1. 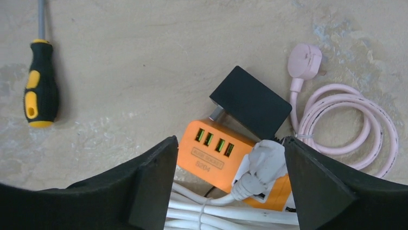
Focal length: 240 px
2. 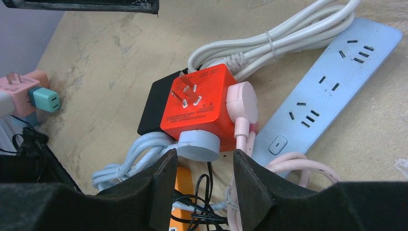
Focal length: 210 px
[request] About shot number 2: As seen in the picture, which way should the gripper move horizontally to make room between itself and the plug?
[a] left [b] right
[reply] b
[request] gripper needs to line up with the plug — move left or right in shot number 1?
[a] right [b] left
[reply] a
